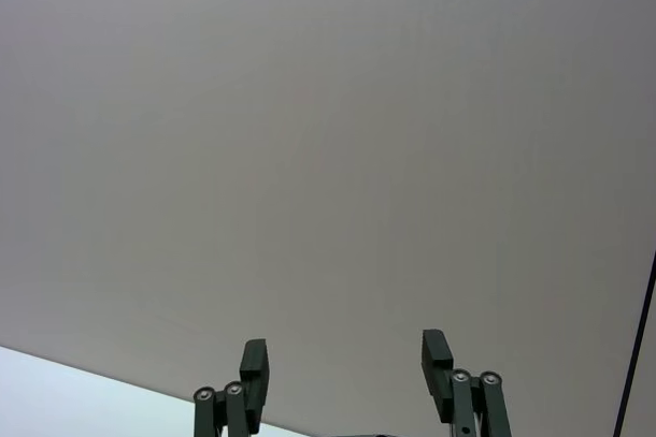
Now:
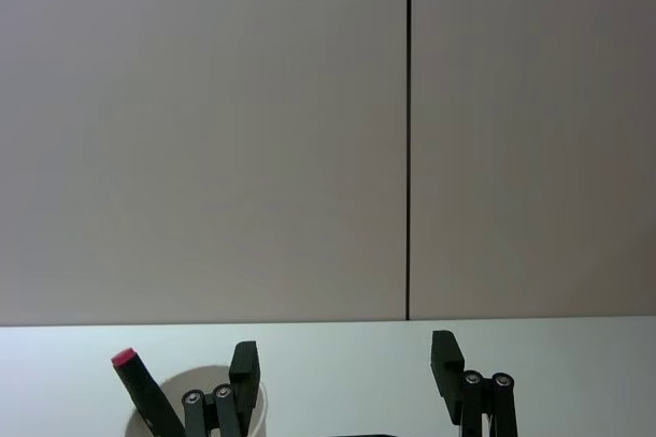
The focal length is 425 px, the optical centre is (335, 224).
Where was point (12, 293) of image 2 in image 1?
[109, 332]
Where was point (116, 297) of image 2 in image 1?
[214, 369]
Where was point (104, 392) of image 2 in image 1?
out of view
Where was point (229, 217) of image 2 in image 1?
[380, 305]
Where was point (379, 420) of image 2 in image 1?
out of view
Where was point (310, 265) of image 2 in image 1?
hidden
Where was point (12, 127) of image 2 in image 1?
[180, 153]
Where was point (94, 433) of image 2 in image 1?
out of view
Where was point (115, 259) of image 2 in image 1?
[229, 322]
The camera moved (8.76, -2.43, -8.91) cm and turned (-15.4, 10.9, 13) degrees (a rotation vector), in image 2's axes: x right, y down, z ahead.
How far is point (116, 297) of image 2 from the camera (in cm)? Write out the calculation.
Match in image 1: (214, 369)
Lens distortion: small
Corrected for the turn = (214, 369) rotated by (15.4, -10.9, -13) degrees = (156, 288)
Disparity in x = 156 - 116 = 40 px
Pixels from centre = 156 - 335 = -179 px
Depth = (focal length * move right - pixels from centre * move ahead) / disparity = (425 * 8.76 - (-179) * (-8.91)) / 40 = (3723 - 1594.89) / 40 = 2128.11 / 40 = 53.2 cm
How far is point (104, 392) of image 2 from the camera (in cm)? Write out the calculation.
Match in image 1: out of view, so can't triangulate
Depth by eye: about 43.8 cm
